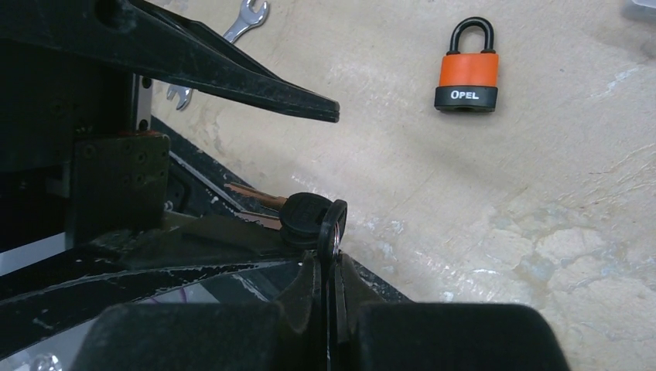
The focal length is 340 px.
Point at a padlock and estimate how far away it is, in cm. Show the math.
Location: (466, 92)
Edges: (441, 63), (497, 65)
Apparent size = √((497 − 441)² + (65 − 63)²) = 56 px
Actual size ≈ 4.1 cm
Depth = focal length × actual size / apparent size = 340 × 4.1 / 56 = 24.9 cm
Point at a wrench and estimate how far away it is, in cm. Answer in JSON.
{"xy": [251, 18], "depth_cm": 35.3}
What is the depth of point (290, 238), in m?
0.144
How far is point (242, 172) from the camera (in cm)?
38.2
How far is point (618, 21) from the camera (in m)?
0.232
